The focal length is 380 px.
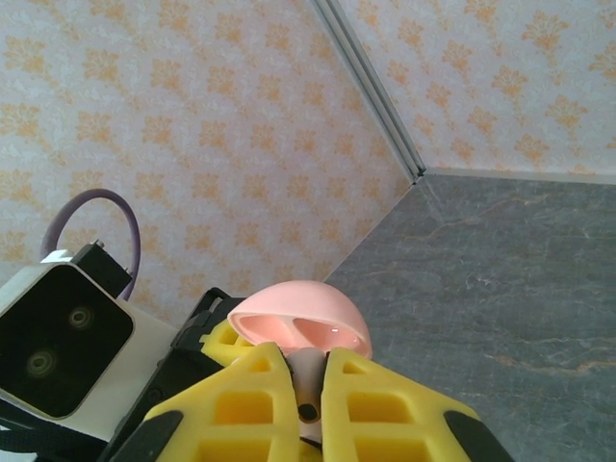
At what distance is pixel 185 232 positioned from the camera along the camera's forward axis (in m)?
0.683

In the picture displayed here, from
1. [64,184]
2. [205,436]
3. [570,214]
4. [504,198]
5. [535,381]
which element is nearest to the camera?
[205,436]

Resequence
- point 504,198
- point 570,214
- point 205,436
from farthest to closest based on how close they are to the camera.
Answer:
point 504,198 → point 570,214 → point 205,436

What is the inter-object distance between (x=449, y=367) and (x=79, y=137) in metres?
0.630

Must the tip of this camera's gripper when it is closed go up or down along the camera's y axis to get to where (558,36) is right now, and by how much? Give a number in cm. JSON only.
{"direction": "up", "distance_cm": 28.4}

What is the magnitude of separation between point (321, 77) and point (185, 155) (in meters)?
0.317

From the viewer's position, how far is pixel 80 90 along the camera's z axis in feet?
1.874

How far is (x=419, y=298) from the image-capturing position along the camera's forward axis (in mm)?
575

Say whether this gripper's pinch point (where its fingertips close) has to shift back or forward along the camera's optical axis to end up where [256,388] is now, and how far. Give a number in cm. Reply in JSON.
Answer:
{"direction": "back", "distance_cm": 2.3}

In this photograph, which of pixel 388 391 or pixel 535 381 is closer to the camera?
pixel 388 391

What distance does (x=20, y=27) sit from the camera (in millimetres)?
528

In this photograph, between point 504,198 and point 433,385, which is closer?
point 433,385

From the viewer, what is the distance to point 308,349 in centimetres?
9.0

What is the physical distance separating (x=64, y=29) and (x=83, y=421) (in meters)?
0.622

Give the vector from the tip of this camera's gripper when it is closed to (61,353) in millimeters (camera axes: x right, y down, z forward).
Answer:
(-85, 7, 33)

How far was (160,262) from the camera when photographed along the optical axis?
669 millimetres

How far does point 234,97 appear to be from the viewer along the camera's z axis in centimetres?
68.5

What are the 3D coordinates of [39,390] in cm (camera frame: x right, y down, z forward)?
(-8.8, 5.3, 12.1)

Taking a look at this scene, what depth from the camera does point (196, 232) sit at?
693 mm

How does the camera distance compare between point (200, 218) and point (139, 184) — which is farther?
point (200, 218)

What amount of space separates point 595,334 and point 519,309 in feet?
0.273

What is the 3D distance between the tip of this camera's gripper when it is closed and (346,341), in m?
0.018

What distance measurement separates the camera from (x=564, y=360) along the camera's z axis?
39.4 cm

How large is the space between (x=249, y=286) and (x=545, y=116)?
1.952 ft

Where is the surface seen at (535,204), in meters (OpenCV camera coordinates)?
(0.348, -0.036, 0.582)

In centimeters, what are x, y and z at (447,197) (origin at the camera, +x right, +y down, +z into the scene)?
(26.1, -5.8, 72.6)

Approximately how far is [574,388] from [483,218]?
12.24 inches
